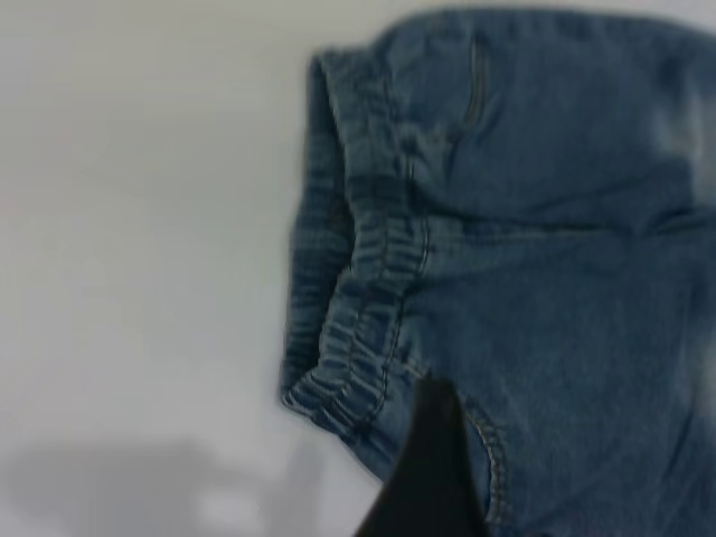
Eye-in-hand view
**Question:** Where along the depth axis is the spot at x=441, y=166, counting from the camera?
[1] 43.0 cm [2] 20.8 cm [3] 61.9 cm [4] 29.9 cm
**Answer:** 1

**Question:** For this image, is the camera closer to the waistband near x=358, y=290 or not, when compared with the spot at x=527, y=78?
[1] No [2] Yes
**Answer:** 2

**Question:** Less than 20 cm from the camera: is that where the spot at x=540, y=139 is?
[1] No [2] Yes
**Answer:** 1

**Question:** Which has the larger distance to the camera, the spot at x=581, y=177 or the spot at x=1, y=496?
[1] the spot at x=1, y=496 [2] the spot at x=581, y=177
**Answer:** 2

**Question:** how about the spot at x=172, y=341, is it farther than 22 cm from the camera
[1] No [2] Yes
**Answer:** 2

